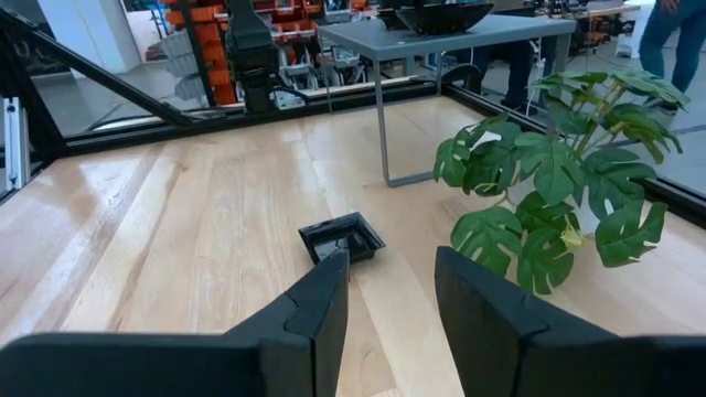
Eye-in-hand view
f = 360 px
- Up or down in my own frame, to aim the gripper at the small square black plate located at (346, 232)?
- down
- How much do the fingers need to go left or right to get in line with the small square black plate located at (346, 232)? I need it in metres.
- 0.018 m left
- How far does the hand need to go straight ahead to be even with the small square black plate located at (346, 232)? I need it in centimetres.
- 20.4 cm
